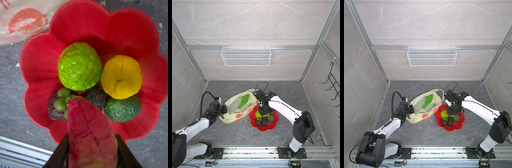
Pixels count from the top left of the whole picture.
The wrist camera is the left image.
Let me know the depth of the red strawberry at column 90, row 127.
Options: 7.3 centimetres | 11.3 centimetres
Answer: 7.3 centimetres
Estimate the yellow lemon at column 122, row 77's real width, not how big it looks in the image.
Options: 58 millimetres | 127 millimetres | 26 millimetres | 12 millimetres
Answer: 58 millimetres
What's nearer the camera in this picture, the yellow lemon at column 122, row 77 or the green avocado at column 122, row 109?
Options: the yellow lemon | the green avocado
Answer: the yellow lemon
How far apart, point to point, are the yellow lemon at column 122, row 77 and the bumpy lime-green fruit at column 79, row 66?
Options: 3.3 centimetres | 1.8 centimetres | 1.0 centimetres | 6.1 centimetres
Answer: 6.1 centimetres
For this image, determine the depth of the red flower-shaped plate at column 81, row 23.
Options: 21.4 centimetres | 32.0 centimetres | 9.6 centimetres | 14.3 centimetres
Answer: 14.3 centimetres
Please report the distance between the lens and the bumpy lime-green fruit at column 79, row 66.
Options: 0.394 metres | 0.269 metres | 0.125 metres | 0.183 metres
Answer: 0.125 metres
